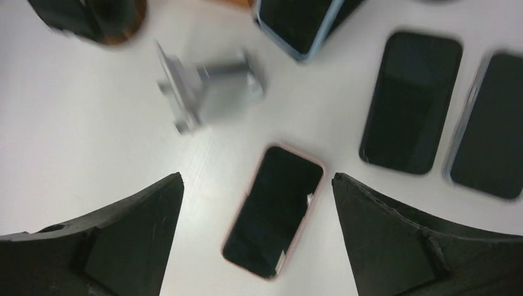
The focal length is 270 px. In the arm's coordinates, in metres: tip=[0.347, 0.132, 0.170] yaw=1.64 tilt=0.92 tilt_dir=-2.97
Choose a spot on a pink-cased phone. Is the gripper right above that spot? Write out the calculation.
Pink-cased phone: at (285, 147)
Going straight down, the gripper lands at: (275, 167)
Gap right in the image: about 0.012 m
Gap up in the image: about 0.022 m
Image right, in the arm's axes = (cos(yaw), sin(yaw)) = (cos(1.64), sin(1.64)) = (-0.069, 0.998)
Image up, in the arm's axes = (-sin(yaw), cos(yaw)) = (-0.998, -0.069)
Move = gap right * image right + gap up * image up = 0.012 * (-0.069, 0.998) + 0.022 * (-0.998, -0.069) = (-0.023, 0.010) m
Target = tip + move = (0.347, 0.132) + (-0.023, 0.010) = (0.324, 0.142) m
Length of the move = sqrt((-0.023)^2 + 0.010^2) = 0.025 m
Lined up (within 0.02 m)? 0.025 >= 0.02, so no
